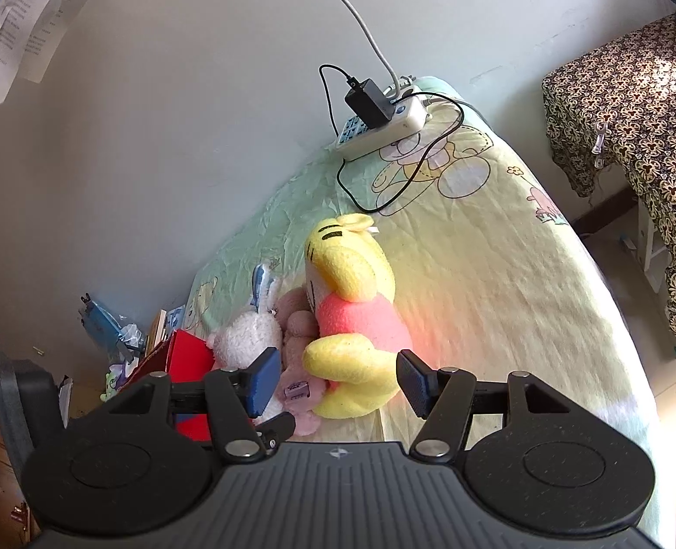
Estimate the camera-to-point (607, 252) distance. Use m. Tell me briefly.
Point (607, 252) is at a depth of 0.764 m.
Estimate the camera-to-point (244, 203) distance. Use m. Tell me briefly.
Point (244, 203) is at a depth of 0.721 m.
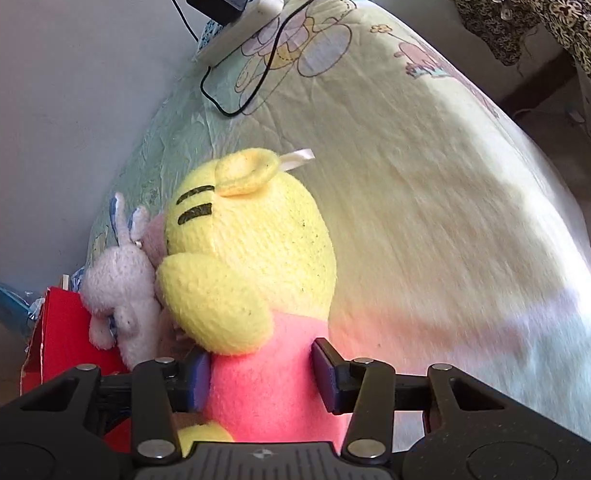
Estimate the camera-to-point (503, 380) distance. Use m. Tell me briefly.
Point (503, 380) is at a depth of 0.129 m.
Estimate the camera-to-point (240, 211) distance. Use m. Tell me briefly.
Point (240, 211) is at a depth of 0.134 m.
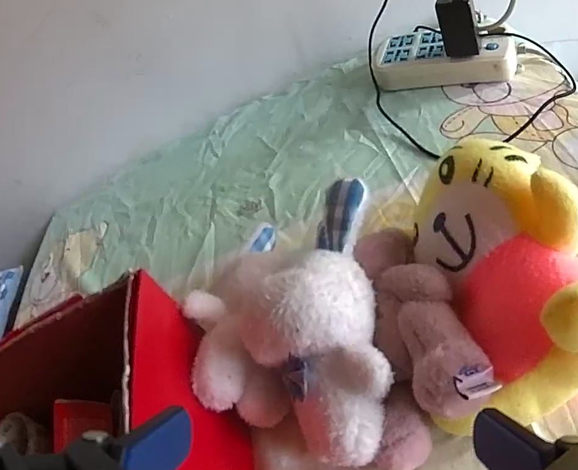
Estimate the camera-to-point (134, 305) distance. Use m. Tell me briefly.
Point (134, 305) is at a depth of 0.245 m.
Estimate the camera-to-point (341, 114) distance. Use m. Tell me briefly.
Point (341, 114) is at a depth of 0.523 m.
